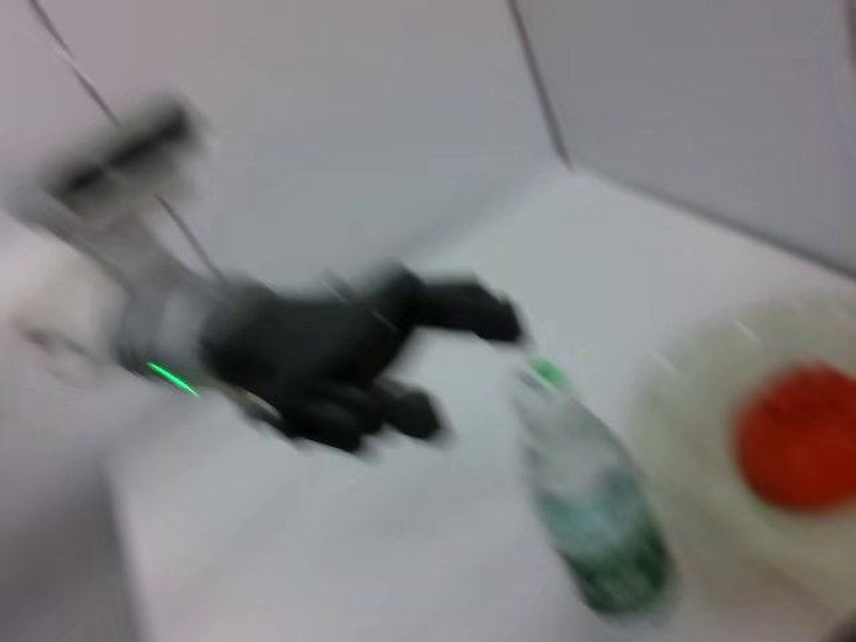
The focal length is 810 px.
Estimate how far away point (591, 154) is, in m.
0.883
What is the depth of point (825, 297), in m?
0.557
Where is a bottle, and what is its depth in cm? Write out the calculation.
Pixel: (595, 528)
Endpoints: (536, 504), (635, 466)
Size in the image = sqrt((635 - 536)**2 + (504 - 466)**2) = 106 px
Physical size ~ 5.6 cm
Distance from the camera = focal length * physical size / size in the image = 810 * 5.6 / 106 = 42.8 cm
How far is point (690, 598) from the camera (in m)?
0.485
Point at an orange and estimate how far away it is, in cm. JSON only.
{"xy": [801, 434], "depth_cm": 47.1}
